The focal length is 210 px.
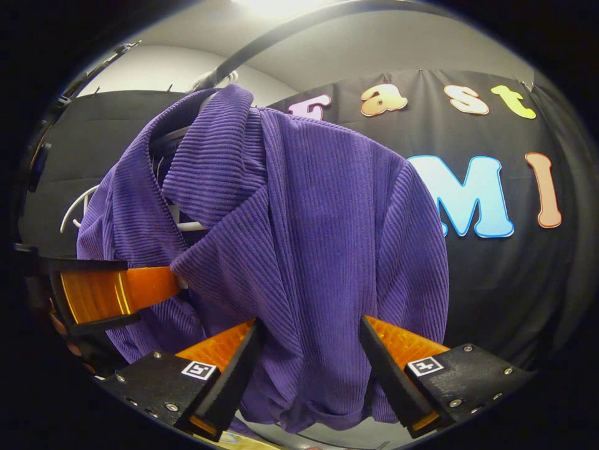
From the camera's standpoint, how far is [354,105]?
2.701 feet

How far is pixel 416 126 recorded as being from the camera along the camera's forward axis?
2.036 ft

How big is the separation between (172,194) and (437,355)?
0.175 meters

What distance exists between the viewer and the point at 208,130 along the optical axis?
0.103m

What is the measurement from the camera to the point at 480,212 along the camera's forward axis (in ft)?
1.449

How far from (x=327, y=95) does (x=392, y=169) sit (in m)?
1.106

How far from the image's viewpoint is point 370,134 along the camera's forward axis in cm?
75.9

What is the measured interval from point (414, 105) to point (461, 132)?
256 mm

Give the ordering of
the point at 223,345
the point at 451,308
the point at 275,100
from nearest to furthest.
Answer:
the point at 223,345, the point at 451,308, the point at 275,100

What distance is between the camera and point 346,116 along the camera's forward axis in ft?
2.769

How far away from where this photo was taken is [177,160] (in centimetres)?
10.3

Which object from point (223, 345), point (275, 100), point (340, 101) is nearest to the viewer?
point (223, 345)

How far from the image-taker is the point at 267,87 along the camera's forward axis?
70.20 inches

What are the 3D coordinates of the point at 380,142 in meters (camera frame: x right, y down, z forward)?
(0.337, -0.397, 0.725)

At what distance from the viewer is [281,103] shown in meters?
1.116

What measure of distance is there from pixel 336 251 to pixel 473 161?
72.5 centimetres

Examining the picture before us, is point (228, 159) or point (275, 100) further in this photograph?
point (275, 100)

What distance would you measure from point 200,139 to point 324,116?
1.027 meters

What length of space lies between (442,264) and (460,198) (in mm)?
565

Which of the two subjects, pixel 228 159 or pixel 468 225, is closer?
pixel 228 159

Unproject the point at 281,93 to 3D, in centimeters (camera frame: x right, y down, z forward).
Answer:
(-25.2, -185.1, 197.8)

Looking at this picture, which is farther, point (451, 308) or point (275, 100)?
point (275, 100)

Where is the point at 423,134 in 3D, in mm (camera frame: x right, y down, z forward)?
(479, -408, 601)
